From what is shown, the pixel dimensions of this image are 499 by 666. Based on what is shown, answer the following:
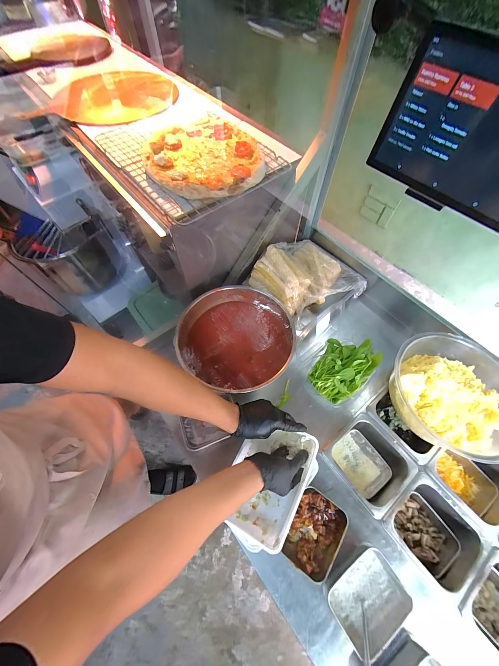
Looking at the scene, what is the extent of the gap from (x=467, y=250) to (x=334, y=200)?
886 millimetres

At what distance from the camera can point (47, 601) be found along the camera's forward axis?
24.9cm

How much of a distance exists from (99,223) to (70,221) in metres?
0.118

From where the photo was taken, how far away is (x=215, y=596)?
1.049 meters

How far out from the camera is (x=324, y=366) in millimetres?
653

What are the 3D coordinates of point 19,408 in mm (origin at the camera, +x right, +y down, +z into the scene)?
(-545, 179, 568)

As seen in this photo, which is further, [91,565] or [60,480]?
[60,480]

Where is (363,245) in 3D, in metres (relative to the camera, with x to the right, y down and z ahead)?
(0.906, -0.695, 1.914)

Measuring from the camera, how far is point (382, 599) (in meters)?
0.456

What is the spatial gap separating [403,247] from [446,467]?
1580mm

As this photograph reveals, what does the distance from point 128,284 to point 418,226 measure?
5.984 feet

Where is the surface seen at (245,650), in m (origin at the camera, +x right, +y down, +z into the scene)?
(-0.016, 1.290, 0.976)

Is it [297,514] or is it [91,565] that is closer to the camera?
[91,565]

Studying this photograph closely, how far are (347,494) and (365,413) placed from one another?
0.195 metres

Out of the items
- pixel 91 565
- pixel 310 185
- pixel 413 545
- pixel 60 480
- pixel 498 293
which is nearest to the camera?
pixel 91 565

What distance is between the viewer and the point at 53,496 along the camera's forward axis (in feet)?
1.518

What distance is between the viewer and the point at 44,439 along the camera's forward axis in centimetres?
51.6

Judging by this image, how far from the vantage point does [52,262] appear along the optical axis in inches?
46.54

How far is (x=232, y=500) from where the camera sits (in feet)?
1.342

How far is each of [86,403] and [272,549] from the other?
64.8cm

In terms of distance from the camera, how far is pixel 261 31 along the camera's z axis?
136.6cm

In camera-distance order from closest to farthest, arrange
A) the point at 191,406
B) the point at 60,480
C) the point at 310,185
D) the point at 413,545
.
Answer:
1. the point at 191,406
2. the point at 60,480
3. the point at 413,545
4. the point at 310,185

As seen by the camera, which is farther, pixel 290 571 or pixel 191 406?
pixel 290 571
